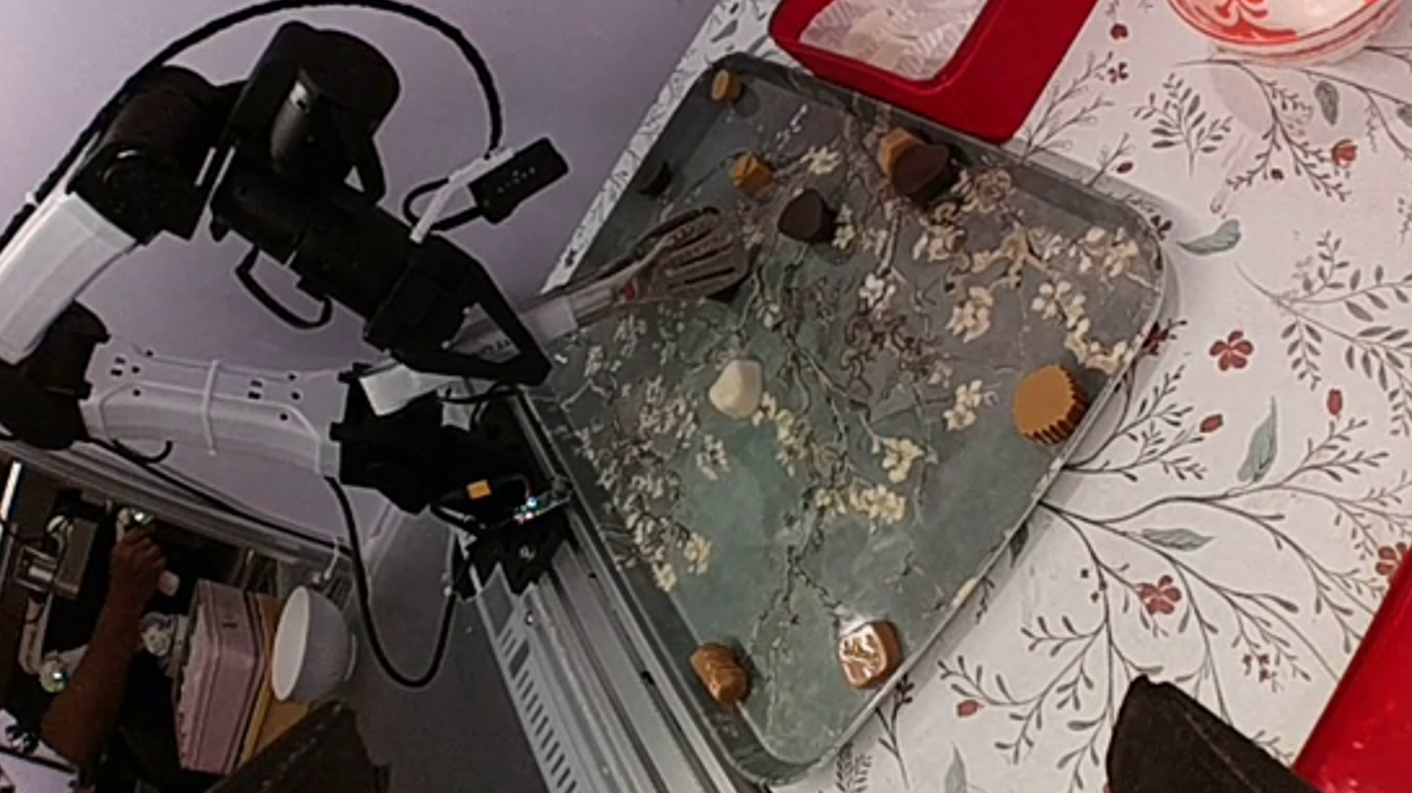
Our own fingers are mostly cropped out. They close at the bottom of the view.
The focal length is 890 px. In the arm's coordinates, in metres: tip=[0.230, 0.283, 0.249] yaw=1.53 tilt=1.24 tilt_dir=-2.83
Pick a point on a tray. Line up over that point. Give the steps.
Tray: pixel (876, 483)
Where the gripper would land: (1270, 761)
Error right in the picture: about -0.145 m
Error up in the picture: about 0.160 m
Picture right, in the arm's axes = (cos(yaw), sin(yaw)) = (cos(1.53), sin(1.53)) = (0.041, 0.999)
Picture up, in the arm's axes = (-sin(yaw), cos(yaw)) = (-0.999, 0.041)
Move = error right * picture right + error up * picture up = -0.145 * (0.041, 0.999) + 0.160 * (-0.999, 0.041) = (-0.166, -0.138) m
Goal = tip + move = (0.230, 0.283) + (-0.166, -0.138) = (0.064, 0.145) m
Distance to move = sqrt((-0.166)^2 + (-0.138)^2) = 0.216 m
Lined up before the move (within 0.02 m)? 0.216 >= 0.02, so no
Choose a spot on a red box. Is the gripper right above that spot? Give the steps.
Red box: pixel (1032, 16)
Where the gripper would land: (1270, 761)
Error right in the picture: about 0.009 m (as if seen from straight overhead; perspective puts the point's pixel left of the landing spot)
Error up in the picture: about 0.339 m
Picture right, in the arm's axes = (cos(yaw), sin(yaw)) = (cos(1.53), sin(1.53)) = (0.041, 0.999)
Picture up, in the arm's axes = (-sin(yaw), cos(yaw)) = (-0.999, 0.041)
Move = error right * picture right + error up * picture up = 0.009 * (0.041, 0.999) + 0.339 * (-0.999, 0.041) = (-0.338, 0.023) m
Goal = tip + move = (0.230, 0.283) + (-0.338, 0.023) = (-0.108, 0.306) m
Distance to move = sqrt((-0.338)^2 + 0.023^2) = 0.339 m
Lined up (within 0.02 m)? 0.339 >= 0.02, so no
